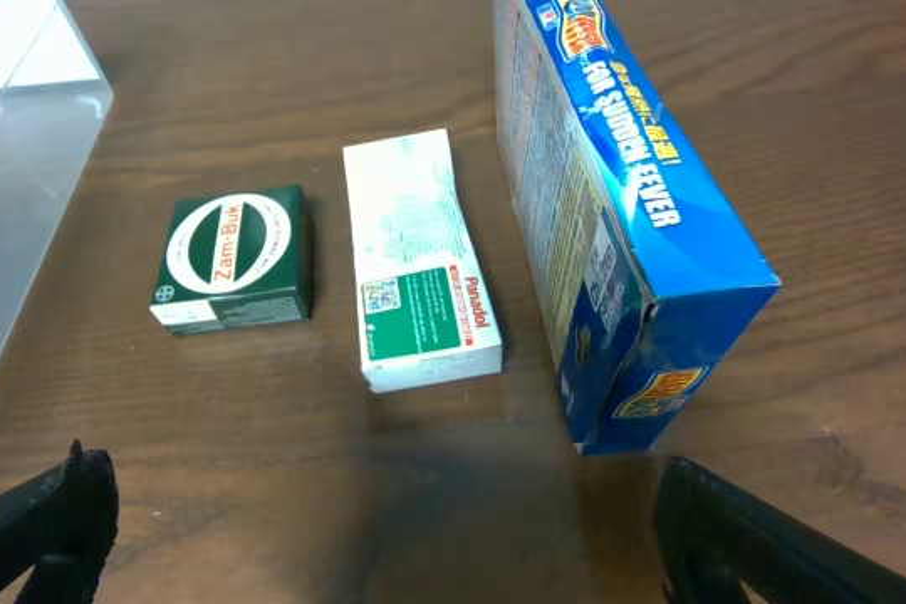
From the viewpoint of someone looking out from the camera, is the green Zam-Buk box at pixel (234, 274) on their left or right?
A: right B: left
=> B
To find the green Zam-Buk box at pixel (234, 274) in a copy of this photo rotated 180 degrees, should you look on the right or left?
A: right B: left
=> A
